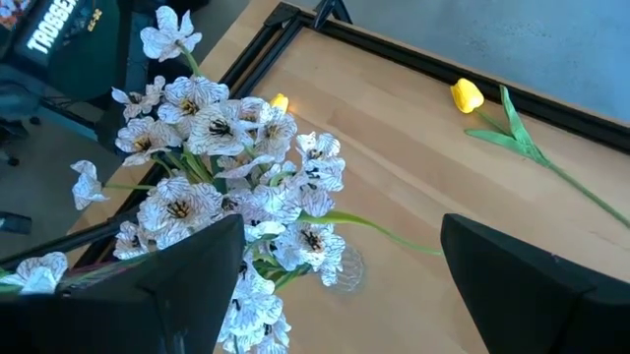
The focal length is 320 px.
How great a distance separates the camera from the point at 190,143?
0.145 meters

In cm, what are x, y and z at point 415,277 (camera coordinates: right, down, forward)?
(13.0, 13.0, 40.7)

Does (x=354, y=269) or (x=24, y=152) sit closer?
(x=354, y=269)

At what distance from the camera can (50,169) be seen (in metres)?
2.473

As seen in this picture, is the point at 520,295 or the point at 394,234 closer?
the point at 520,295

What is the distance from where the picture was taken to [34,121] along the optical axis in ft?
9.472

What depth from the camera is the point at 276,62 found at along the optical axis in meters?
0.649

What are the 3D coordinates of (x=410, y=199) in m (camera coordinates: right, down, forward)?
(0.134, 0.033, 0.443)

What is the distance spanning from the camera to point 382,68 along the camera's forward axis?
534mm

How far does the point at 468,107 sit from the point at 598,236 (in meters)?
0.208

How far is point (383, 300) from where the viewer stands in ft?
1.359

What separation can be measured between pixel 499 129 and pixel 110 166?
2.379 metres

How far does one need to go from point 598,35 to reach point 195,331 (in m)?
1.682

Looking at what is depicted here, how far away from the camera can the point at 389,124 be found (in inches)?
19.46

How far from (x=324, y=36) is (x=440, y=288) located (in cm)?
48.3

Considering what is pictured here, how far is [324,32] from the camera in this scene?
615 mm

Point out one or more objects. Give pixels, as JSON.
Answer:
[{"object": "blossoms", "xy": [221, 187]}]

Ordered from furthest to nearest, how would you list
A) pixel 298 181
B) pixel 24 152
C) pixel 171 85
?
pixel 24 152 → pixel 171 85 → pixel 298 181
